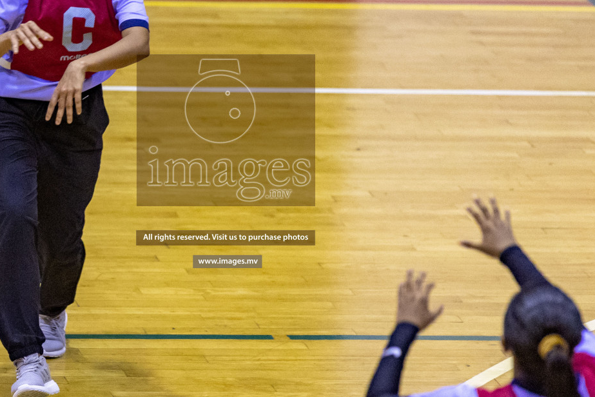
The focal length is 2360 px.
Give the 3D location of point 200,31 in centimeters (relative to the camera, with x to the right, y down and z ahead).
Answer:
(-64, -110, 1553)

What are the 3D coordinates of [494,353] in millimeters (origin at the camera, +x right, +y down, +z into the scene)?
(767, 603, 9234)

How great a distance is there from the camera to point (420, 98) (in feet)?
46.1

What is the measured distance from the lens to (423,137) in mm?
13086

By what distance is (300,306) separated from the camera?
9841 millimetres

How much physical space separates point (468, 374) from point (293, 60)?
6.29 metres

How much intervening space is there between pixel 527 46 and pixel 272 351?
6950 millimetres

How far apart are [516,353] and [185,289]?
533 centimetres

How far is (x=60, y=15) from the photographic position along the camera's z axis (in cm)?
790

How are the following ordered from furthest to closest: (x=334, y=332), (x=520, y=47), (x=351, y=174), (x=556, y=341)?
(x=520, y=47)
(x=351, y=174)
(x=334, y=332)
(x=556, y=341)

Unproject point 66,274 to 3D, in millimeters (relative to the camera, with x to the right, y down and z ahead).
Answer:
(-850, 281, 8671)

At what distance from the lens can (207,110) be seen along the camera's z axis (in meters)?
13.5

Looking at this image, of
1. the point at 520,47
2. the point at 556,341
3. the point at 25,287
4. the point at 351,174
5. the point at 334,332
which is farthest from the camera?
the point at 520,47

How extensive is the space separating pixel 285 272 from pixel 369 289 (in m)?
0.45

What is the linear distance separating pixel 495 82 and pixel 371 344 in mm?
5456

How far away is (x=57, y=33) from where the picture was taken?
794cm

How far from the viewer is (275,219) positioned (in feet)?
37.2

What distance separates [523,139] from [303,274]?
10.0 feet

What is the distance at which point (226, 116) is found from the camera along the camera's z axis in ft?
44.0

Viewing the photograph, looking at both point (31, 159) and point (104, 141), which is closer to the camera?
point (31, 159)

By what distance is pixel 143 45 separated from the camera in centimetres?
778

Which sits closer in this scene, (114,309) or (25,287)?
(25,287)

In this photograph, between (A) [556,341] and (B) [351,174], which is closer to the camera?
(A) [556,341]
